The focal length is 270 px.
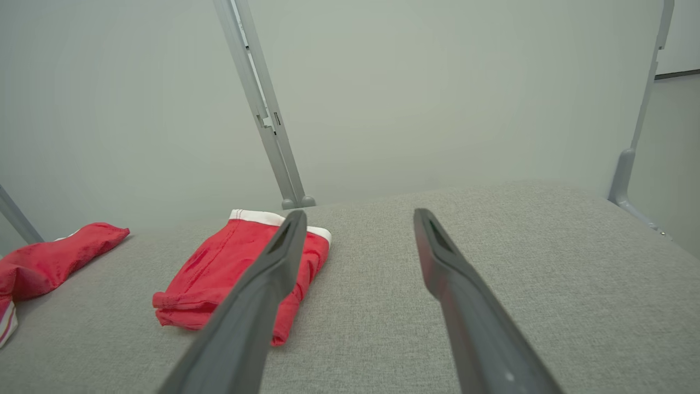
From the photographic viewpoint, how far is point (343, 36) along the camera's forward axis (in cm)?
66.1

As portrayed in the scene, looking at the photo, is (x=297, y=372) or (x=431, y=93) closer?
(x=297, y=372)

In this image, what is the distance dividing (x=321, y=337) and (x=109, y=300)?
1.047ft

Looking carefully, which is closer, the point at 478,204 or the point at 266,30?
the point at 478,204

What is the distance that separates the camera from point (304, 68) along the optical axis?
27.46 inches

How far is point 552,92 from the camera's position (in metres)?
0.693

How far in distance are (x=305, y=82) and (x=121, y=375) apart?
0.670 meters

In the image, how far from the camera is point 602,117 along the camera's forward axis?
0.713 metres

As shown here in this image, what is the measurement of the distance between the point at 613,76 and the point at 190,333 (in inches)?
40.70

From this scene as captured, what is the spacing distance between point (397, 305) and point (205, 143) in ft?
2.506

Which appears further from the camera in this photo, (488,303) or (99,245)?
(99,245)

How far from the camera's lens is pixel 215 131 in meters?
0.784

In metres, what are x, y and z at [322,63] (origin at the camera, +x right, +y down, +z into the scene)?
(-0.071, -0.337, 0.690)

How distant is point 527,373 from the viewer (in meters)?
0.052

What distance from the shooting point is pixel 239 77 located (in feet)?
2.349

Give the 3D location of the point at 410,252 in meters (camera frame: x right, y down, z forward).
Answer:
(0.075, 0.070, 0.331)

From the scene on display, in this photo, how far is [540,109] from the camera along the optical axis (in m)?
0.713
